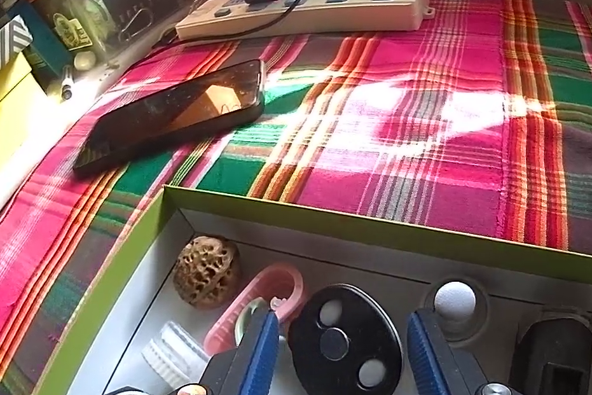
- Is the breadth of the walnut smaller than 0.4in?
1. No 2. Yes
- 1
- Depth to the walnut, please.
1. 1.5in 2. 5.8in 3. 3.0in 4. 11.3in
- 2
